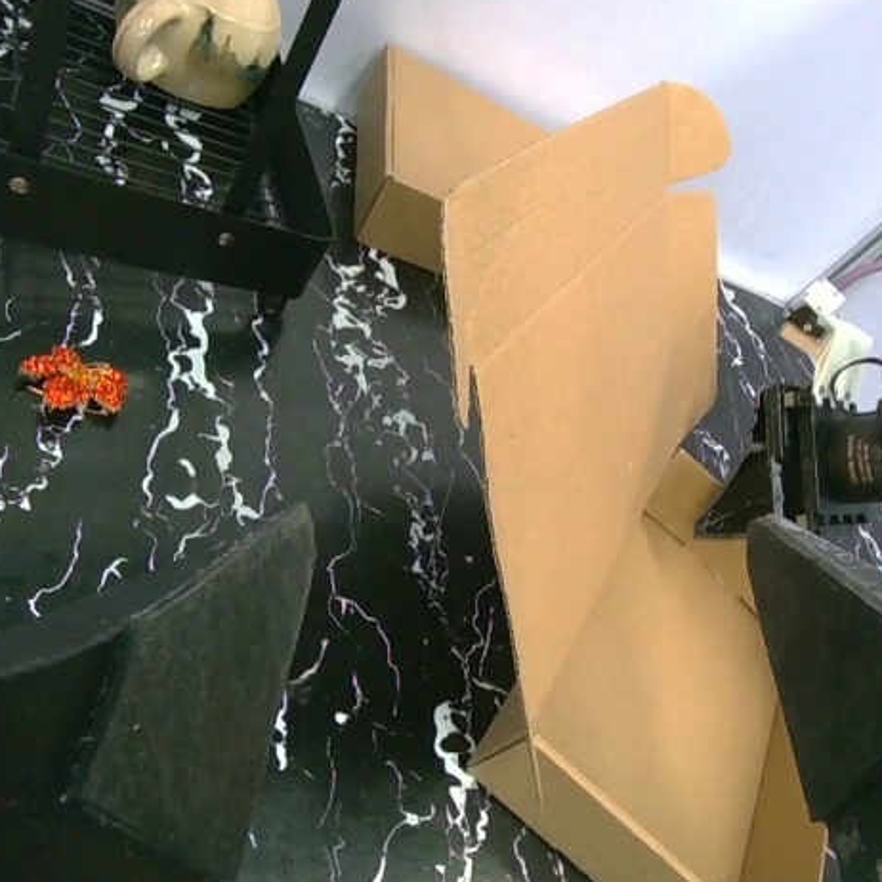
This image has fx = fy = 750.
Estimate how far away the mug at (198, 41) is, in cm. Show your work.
Actual size ≈ 10.9 cm
Edge pixels: (113, 41), (279, 41)
Size in pixels = 279 - 113 = 166 px
Depth = focal length * actual size / size in pixels = 750 * 10.9 / 166 = 49.2 cm
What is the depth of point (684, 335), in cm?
48.9
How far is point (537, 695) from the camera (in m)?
0.34
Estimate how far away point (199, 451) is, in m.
0.39
